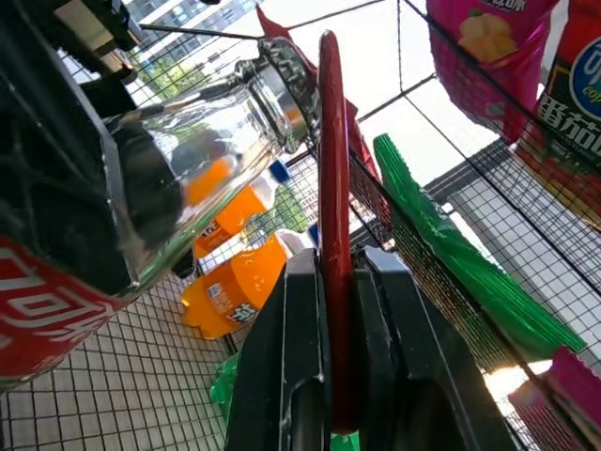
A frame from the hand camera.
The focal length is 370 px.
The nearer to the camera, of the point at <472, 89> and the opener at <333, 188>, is the opener at <333, 188>.
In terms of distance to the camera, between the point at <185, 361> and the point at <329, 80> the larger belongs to the point at <185, 361>.
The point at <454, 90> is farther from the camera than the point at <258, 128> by 26.3cm.
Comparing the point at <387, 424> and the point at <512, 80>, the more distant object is the point at <512, 80>.
